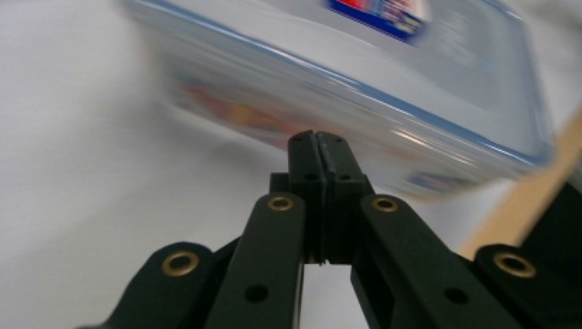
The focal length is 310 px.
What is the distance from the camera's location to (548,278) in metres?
0.058

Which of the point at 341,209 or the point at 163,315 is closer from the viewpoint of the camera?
the point at 163,315

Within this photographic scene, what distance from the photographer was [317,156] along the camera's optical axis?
0.101 meters

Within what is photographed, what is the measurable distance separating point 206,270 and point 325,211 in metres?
0.039

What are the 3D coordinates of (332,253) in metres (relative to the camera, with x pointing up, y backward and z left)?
(-0.026, -0.089, -0.012)

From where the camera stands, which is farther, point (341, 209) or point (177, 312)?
point (341, 209)

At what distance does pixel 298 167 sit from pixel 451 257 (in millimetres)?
49

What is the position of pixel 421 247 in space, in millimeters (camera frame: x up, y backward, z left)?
(-17, -63, -27)

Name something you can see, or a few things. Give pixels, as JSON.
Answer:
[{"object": "container", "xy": [362, 81]}]

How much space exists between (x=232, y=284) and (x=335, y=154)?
5.8cm

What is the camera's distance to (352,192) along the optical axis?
86 millimetres

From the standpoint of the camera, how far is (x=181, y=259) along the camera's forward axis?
2.53 inches

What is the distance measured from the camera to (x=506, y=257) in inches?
2.48

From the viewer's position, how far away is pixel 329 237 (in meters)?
0.088

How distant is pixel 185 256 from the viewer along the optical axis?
6.5 cm

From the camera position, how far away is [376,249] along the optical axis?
69mm

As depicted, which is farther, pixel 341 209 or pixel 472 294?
pixel 341 209
